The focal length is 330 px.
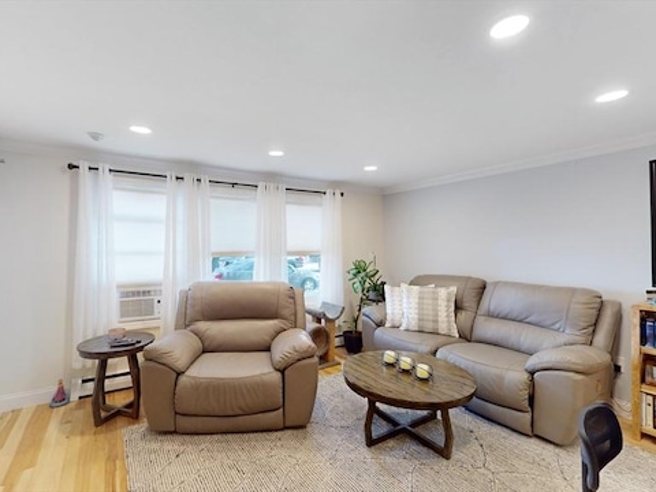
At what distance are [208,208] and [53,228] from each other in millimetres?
1391

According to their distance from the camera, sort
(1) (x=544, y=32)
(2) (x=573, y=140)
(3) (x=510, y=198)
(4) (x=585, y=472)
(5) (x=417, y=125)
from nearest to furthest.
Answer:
(4) (x=585, y=472) < (1) (x=544, y=32) < (5) (x=417, y=125) < (2) (x=573, y=140) < (3) (x=510, y=198)

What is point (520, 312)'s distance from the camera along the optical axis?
10.7 feet

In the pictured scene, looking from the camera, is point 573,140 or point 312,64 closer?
point 312,64

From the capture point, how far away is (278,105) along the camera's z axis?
6.64ft

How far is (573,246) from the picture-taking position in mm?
3233

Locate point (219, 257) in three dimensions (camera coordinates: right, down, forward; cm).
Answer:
(-128, 13, 367)

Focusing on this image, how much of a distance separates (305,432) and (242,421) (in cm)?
48

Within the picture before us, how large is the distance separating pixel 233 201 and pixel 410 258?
2565 mm

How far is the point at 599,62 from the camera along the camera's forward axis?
1664mm

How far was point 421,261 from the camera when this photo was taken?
4.58 meters

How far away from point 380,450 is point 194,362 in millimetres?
1498

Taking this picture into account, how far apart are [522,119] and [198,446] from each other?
3.19 m

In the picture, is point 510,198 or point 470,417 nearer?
point 470,417

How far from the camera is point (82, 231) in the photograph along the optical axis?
2.77 metres

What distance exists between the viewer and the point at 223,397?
224 cm

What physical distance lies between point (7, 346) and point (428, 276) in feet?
14.1

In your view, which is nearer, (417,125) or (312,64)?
(312,64)

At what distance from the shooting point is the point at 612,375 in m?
2.90

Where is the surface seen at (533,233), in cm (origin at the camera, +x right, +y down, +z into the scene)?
(205, -13, 350)

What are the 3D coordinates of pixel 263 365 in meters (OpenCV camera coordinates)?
(-0.52, 0.92, 2.48)

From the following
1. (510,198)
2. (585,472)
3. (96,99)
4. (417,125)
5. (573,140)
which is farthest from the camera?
(510,198)

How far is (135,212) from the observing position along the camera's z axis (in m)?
3.10
